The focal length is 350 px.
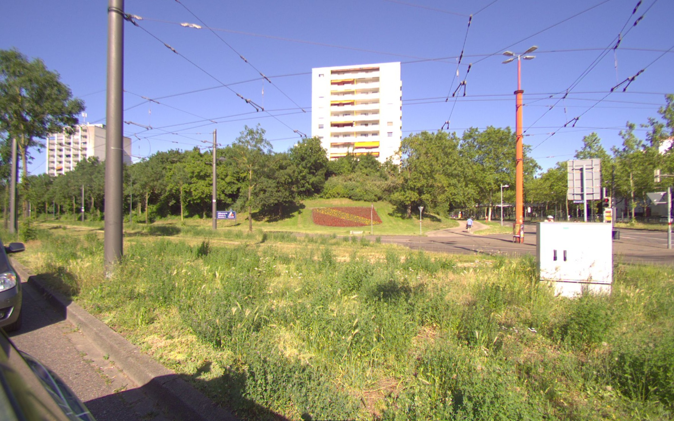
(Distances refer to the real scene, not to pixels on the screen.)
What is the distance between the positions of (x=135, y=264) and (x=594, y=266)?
9071 mm

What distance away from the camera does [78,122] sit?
16089 millimetres

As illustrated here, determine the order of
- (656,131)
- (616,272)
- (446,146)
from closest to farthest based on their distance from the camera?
(616,272), (656,131), (446,146)

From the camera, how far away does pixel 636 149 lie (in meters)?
36.9

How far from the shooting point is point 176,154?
62209 mm

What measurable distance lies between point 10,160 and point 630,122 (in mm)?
63699

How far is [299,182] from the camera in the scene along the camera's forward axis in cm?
4731

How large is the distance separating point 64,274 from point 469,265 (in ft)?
34.3

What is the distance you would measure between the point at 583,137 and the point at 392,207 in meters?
32.1

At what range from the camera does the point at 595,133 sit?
176 feet

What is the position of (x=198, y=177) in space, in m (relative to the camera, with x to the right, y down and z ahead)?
(-22.21, -5.20, 58.39)

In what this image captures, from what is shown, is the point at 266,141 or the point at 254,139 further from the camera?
the point at 254,139

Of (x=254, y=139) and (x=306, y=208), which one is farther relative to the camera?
(x=306, y=208)

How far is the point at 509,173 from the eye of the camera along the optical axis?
67805mm

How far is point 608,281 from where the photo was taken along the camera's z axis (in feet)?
20.5

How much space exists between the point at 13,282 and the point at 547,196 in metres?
89.0

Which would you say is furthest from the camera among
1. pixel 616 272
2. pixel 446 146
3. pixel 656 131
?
pixel 446 146

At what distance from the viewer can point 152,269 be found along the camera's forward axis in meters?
7.33

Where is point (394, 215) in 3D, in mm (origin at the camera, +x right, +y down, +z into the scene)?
(8759, 852, 48797)

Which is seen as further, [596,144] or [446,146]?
[446,146]

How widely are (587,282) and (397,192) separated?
4742cm

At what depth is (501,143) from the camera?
6969cm

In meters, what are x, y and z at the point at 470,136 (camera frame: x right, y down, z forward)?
(29.26, -14.91, 73.71)
